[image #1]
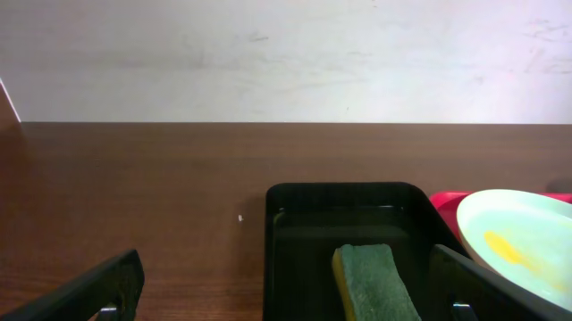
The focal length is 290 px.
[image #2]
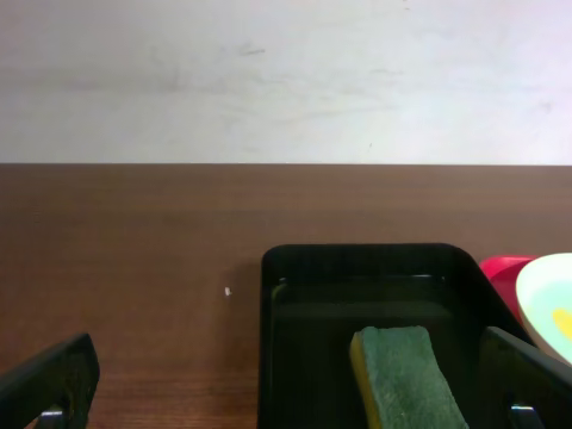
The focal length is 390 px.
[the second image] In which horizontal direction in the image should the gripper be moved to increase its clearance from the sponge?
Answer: left
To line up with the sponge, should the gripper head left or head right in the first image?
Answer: right
